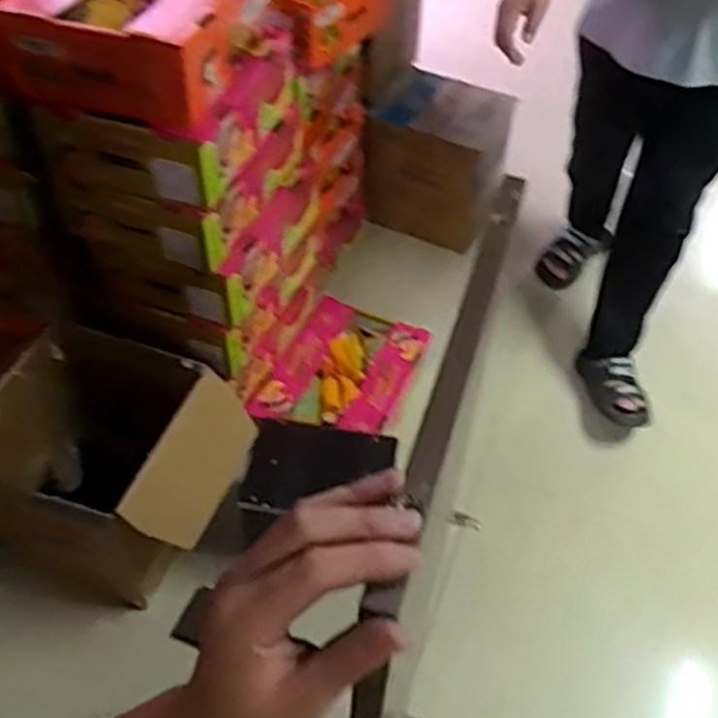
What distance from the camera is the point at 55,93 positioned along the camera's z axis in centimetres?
121.9

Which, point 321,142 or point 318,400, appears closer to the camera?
point 318,400

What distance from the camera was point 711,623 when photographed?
81.75 inches

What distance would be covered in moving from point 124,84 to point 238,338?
54.1 cm

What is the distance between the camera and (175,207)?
1297 mm

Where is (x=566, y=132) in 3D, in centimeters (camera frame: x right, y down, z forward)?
(54.2, -59.1, 195.3)

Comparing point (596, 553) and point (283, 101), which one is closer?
point (283, 101)

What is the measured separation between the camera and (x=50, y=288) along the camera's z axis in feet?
5.242

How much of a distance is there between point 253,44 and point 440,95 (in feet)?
2.623

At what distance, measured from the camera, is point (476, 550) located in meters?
2.071

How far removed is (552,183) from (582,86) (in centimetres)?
34.4

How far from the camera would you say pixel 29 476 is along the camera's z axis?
1.604m

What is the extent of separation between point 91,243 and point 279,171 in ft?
1.226

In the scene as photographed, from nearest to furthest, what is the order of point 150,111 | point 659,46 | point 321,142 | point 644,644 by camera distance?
point 150,111, point 659,46, point 321,142, point 644,644

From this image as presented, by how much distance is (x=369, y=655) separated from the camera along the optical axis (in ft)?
1.164

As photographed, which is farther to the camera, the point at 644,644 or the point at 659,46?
the point at 644,644

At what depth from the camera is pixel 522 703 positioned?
7.237 feet

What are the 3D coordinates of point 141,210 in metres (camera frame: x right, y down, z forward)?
(-0.359, -0.250, 1.321)

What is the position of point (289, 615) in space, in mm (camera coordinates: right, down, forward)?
(-28, 108, 349)

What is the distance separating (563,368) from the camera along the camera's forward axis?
1.991 m

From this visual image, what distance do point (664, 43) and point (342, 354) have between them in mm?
960

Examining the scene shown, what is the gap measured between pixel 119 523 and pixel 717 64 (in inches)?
54.70

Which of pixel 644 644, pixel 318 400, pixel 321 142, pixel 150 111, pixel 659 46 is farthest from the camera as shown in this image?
pixel 644 644
